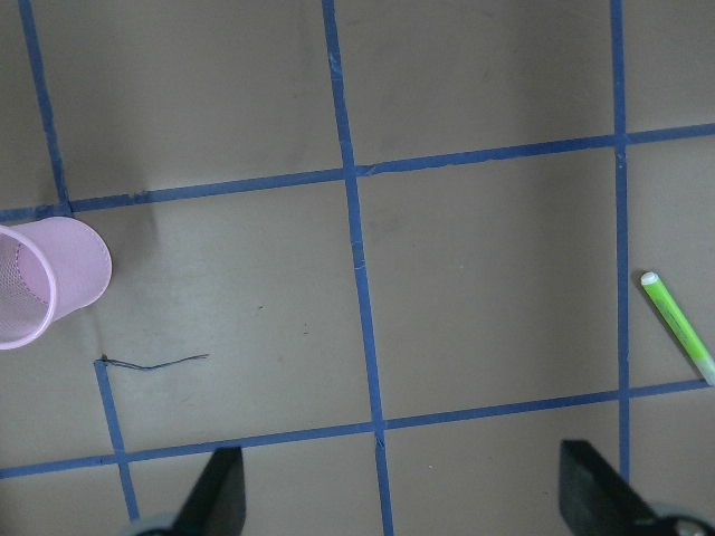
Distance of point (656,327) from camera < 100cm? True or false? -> true
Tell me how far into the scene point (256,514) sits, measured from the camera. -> 51.1cm
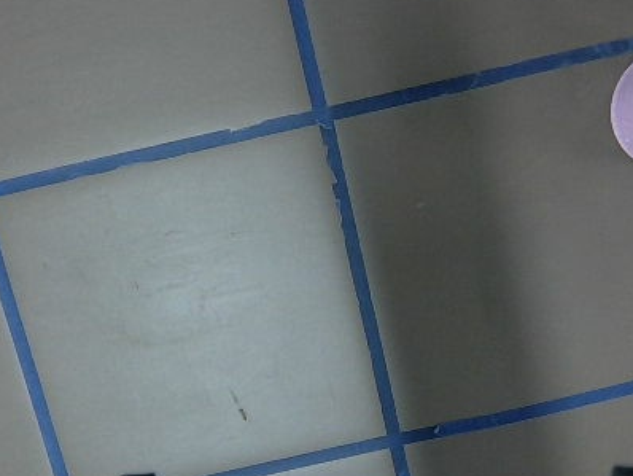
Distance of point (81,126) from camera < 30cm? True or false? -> false
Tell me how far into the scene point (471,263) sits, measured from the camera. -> 51.3cm
